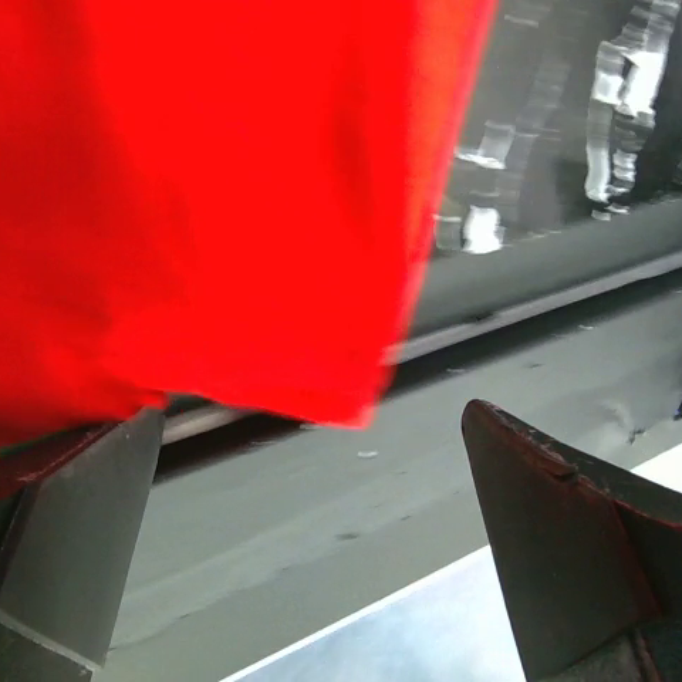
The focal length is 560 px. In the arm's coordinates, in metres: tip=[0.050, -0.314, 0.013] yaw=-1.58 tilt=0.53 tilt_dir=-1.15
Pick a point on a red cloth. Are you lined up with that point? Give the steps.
Red cloth: pixel (128, 199)
Spot straight below the gripper: (311, 418)
Offset right in the picture: about -0.035 m
Offset up in the picture: about 0.066 m
Picture right, in the arm's axes = (cos(yaw), sin(yaw)) = (cos(-1.58), sin(-1.58)) = (-0.009, -1.000)
Picture up, in the arm's axes = (-sin(yaw), cos(yaw)) = (1.000, -0.009)
Move = offset right * picture right + offset up * picture up = -0.035 * (-0.009, -1.000) + 0.066 * (1.000, -0.009) = (0.066, 0.034) m
Target = tip + move = (0.050, -0.314) + (0.066, 0.034) = (0.116, -0.280) m
Length of the move = sqrt(0.066^2 + 0.034^2) = 0.074 m
Lined up (within 0.02 m)? 0.074 >= 0.02, so no
